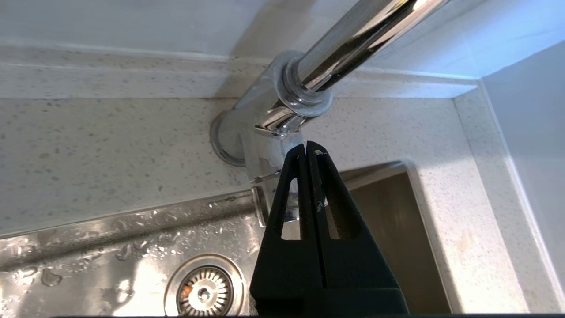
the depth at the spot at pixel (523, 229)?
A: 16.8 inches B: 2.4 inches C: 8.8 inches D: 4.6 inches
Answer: A
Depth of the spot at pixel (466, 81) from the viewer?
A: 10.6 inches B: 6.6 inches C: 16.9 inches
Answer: C
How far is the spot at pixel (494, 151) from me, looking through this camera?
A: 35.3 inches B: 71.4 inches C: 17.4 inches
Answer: C
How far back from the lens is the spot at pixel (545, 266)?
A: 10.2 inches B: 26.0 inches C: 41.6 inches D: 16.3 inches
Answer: D
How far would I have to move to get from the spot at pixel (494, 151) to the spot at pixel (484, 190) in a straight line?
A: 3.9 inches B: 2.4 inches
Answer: B
